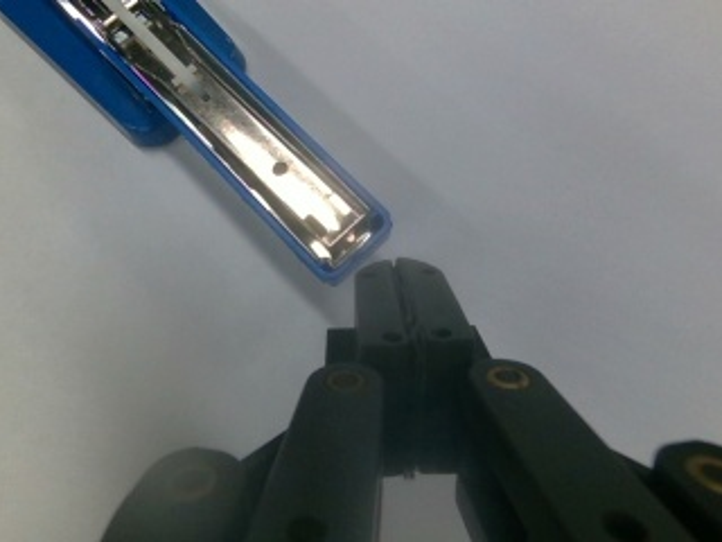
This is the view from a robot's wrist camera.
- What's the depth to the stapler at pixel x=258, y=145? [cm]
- About 13.2 centimeters
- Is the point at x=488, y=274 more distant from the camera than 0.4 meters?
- Nope
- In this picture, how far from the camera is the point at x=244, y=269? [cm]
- About 16.0 centimeters
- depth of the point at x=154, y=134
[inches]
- About 6.4 inches
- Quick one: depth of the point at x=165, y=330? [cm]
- About 15.7 centimeters
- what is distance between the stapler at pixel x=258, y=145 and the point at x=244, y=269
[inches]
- About 1.8 inches
